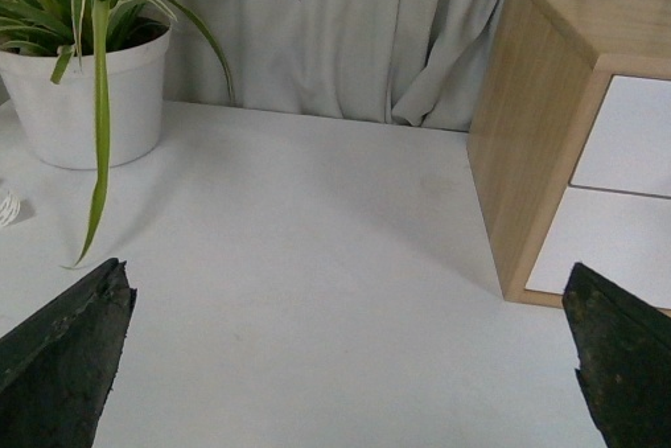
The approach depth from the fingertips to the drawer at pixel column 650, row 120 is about 21 centimetres.
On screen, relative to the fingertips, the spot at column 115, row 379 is lower.
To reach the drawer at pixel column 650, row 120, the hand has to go right.
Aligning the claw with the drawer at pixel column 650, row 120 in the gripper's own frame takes 21 centimetres right and 6 centimetres down.
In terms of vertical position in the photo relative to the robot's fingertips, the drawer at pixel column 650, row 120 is further up.
